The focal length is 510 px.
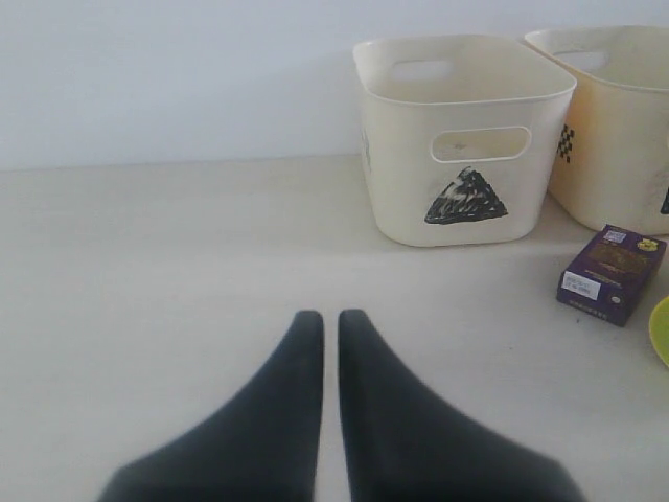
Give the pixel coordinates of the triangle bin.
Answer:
[465, 137]

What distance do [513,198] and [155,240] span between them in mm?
345

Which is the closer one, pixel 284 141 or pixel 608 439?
pixel 608 439

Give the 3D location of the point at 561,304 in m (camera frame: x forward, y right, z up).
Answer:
(0.404, 0.179, -0.060)

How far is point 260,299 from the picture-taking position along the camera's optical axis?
1.405ft

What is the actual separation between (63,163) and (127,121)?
0.110m

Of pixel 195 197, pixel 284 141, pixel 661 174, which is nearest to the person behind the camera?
pixel 661 174

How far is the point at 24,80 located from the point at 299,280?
0.439 m

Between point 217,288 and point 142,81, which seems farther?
point 142,81

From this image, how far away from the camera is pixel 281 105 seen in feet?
2.124

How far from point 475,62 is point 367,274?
0.309 metres

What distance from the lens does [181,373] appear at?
1.187ft

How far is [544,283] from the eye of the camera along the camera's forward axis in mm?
428

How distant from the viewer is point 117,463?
0.998 feet

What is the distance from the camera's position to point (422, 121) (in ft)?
1.337

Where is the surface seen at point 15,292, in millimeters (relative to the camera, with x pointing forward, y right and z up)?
(456, -278, -56)

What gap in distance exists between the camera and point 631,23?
614 mm

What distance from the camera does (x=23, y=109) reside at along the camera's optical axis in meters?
0.639
